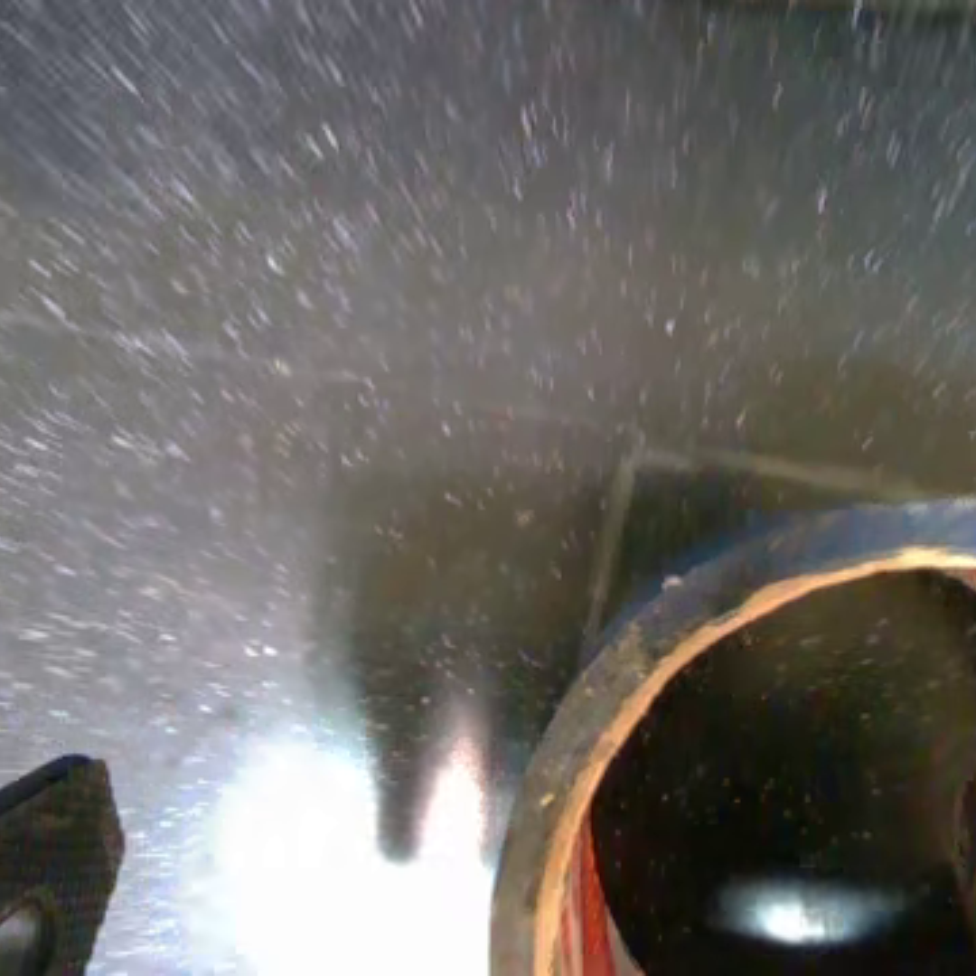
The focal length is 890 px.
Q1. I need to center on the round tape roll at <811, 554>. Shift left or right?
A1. right

